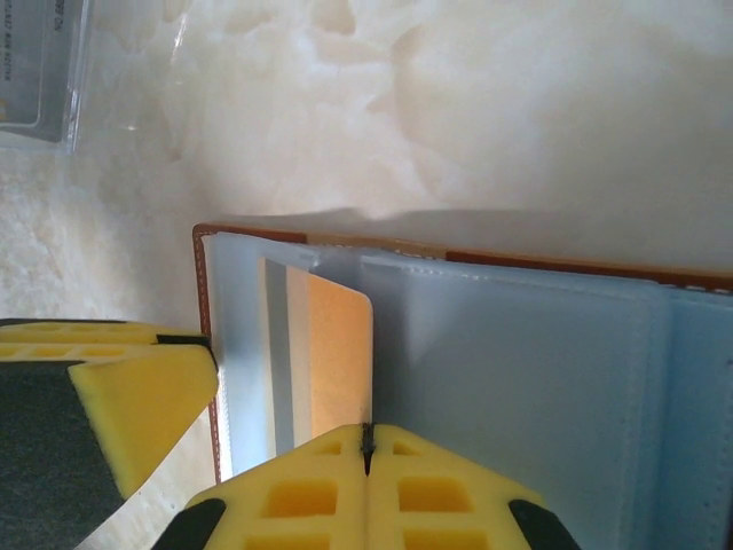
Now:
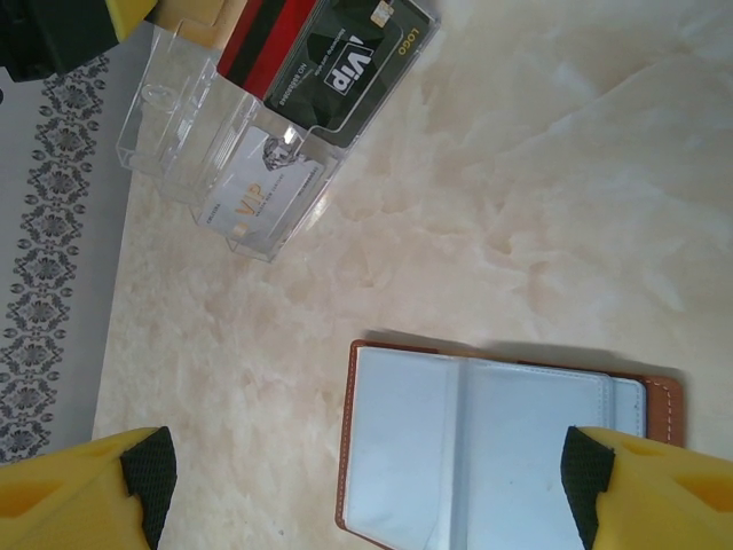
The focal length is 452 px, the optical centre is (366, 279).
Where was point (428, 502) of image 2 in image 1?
hidden
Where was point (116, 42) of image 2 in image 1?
out of view
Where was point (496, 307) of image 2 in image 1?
[348, 147]
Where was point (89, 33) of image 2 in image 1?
out of view
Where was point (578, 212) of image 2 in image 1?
out of view
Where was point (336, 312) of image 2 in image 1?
[152, 209]
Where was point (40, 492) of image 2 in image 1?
on the gripper
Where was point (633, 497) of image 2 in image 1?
on the gripper
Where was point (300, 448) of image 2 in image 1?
hidden
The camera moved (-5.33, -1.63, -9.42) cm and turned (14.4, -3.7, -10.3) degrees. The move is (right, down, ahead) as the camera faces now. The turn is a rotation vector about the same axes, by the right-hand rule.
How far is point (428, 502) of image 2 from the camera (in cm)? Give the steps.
Match in image 1: hidden, so can't triangulate
Estimated depth ≈ 20.8 cm
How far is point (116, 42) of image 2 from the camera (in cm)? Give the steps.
Match in image 1: out of view, so can't triangulate
Estimated depth ≈ 23.6 cm
